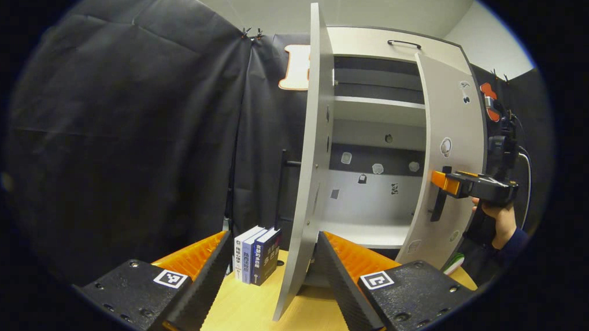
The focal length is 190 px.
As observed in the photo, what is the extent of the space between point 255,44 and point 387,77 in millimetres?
753

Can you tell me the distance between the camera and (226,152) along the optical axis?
0.706 meters

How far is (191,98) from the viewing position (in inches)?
19.78

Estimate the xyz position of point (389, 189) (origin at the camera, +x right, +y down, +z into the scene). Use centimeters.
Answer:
(37.8, 11.4, 65.8)

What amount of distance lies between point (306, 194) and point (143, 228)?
53.1 centimetres

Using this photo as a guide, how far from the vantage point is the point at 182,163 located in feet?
1.746

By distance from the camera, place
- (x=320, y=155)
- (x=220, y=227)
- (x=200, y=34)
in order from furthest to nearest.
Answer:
(x=220, y=227), (x=200, y=34), (x=320, y=155)

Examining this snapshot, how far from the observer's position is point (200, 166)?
2.035ft

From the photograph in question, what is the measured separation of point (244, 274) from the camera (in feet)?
2.006

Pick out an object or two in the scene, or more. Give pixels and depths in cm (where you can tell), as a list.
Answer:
- grey cabinet [377, 37]: 37.7 cm
- wooden table [249, 315]

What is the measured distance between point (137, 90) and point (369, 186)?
0.851 m

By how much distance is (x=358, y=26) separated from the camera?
1.279 ft

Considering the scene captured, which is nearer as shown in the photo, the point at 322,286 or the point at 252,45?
the point at 322,286

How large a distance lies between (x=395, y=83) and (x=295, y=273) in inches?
28.61

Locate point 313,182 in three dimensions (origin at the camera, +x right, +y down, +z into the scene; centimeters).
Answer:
(2.6, 2.6, 24.6)

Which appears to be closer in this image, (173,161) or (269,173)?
(173,161)

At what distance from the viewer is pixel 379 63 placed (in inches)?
16.65

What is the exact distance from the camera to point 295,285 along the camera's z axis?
0.967ft
